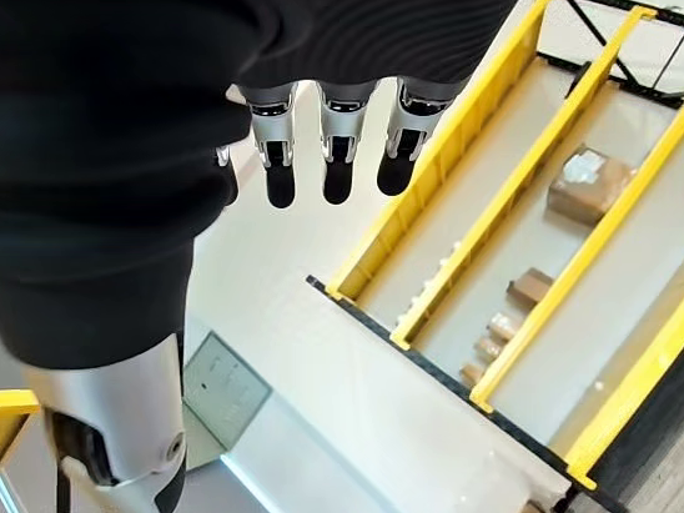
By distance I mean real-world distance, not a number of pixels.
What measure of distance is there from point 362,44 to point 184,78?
1.64 inches

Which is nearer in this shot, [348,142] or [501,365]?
[348,142]

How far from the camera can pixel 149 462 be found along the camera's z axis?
8.2 centimetres

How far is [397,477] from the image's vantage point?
5.276 feet

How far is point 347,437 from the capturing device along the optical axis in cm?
173.3

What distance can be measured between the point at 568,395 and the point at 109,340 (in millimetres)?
1740

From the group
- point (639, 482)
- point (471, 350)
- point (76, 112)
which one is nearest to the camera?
point (76, 112)

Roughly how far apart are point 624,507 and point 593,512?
13.4 cm

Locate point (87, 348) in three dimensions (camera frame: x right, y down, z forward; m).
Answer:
(-0.044, 0.016, 0.066)

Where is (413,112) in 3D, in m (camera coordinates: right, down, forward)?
(0.025, -0.050, 0.139)

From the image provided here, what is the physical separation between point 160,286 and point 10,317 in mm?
23

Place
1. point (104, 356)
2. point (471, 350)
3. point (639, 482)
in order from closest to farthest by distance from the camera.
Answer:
1. point (104, 356)
2. point (639, 482)
3. point (471, 350)

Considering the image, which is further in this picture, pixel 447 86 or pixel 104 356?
pixel 447 86

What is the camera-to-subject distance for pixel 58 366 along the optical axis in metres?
0.067

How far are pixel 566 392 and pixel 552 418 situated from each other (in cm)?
10.9

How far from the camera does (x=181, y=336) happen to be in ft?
0.261

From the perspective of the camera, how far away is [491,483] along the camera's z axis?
1436mm

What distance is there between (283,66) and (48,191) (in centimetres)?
5.5

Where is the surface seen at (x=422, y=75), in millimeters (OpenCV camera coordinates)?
(19, -42, 94)

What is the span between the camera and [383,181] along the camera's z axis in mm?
188

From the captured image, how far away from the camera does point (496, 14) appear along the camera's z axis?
7.9 centimetres

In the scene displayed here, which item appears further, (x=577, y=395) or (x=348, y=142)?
(x=577, y=395)

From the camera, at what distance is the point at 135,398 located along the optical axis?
2.94 inches
